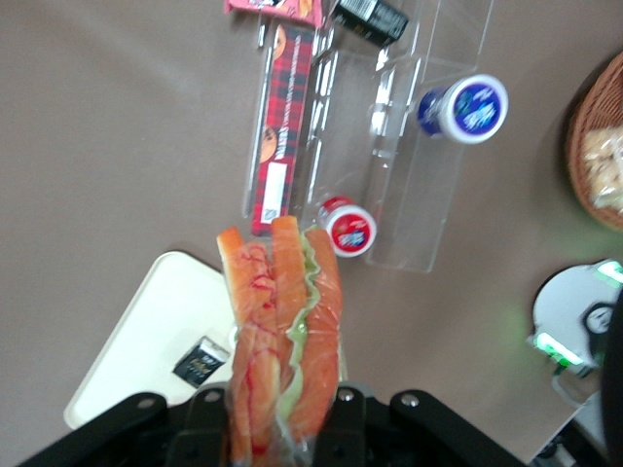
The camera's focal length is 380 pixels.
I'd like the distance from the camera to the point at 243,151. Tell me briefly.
0.539 metres from the camera.
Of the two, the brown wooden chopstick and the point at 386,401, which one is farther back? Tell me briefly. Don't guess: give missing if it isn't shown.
missing
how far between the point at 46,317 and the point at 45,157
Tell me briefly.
Somewhere around 0.253 metres.
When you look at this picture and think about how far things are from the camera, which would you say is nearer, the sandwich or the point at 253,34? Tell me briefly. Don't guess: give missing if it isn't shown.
Closer: the sandwich
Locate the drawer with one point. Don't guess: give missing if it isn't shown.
missing
